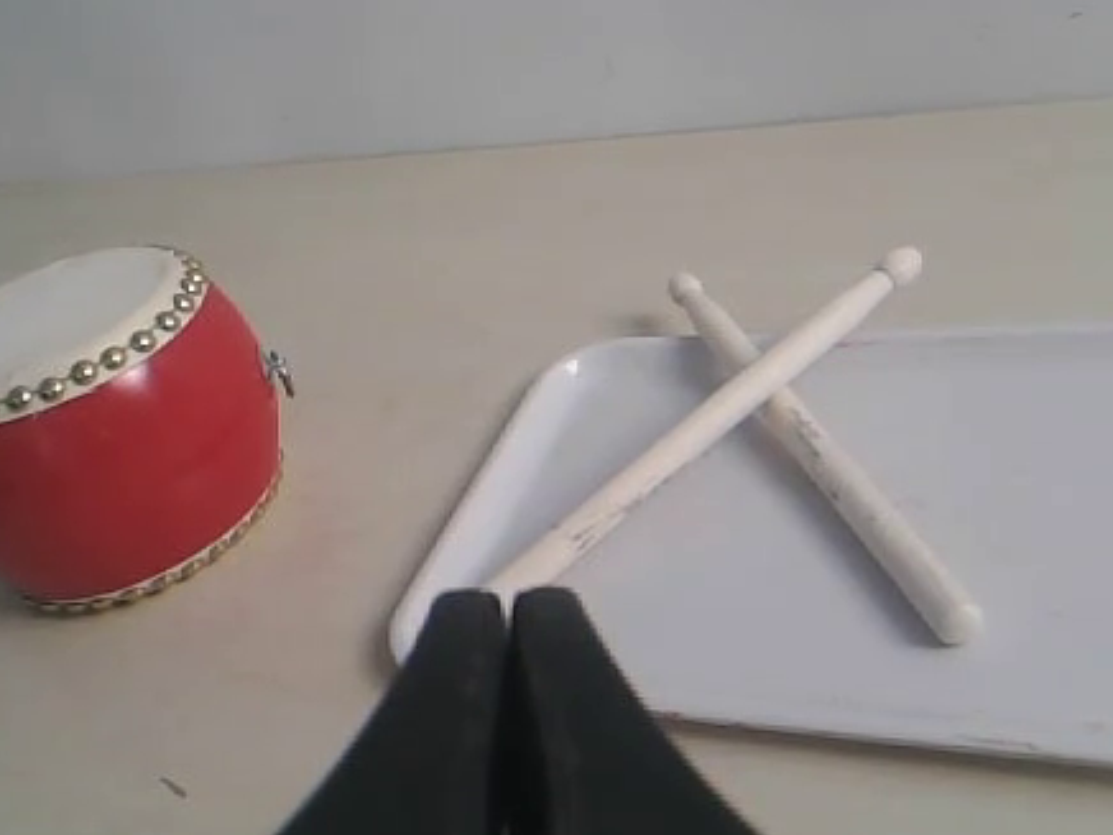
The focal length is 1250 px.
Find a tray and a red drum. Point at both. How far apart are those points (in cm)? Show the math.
Tray: at (1088, 471), depth ≈ 40.7 cm
Red drum: at (88, 409), depth ≈ 43.9 cm
Difference across the image ≈ 33.2 cm
Depth difference = 43.9 - 40.7 = 3.2 cm
Total distance = sqrt(difference across the image^2 + depth difference^2) = sqrt(33.2^2 + 3.2^2) = 33.4 cm
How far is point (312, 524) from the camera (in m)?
0.505
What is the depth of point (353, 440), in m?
0.550
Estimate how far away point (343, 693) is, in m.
0.419
